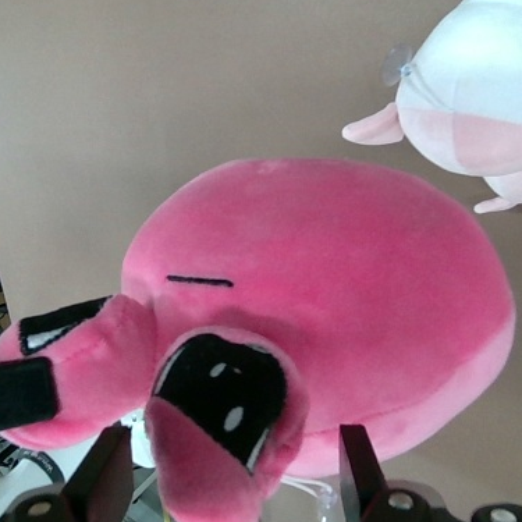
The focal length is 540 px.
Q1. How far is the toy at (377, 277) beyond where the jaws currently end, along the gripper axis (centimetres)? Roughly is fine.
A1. 3 centimetres

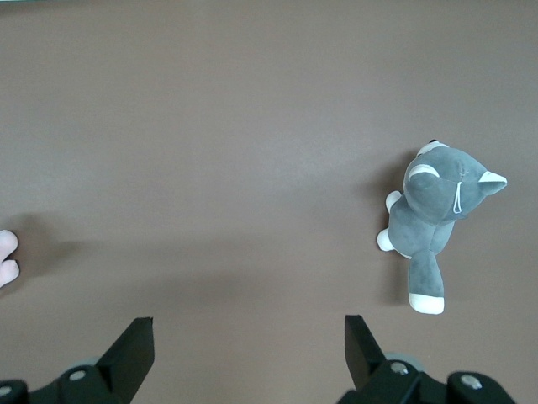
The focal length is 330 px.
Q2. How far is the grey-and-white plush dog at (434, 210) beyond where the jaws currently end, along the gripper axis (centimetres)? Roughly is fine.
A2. 32 centimetres

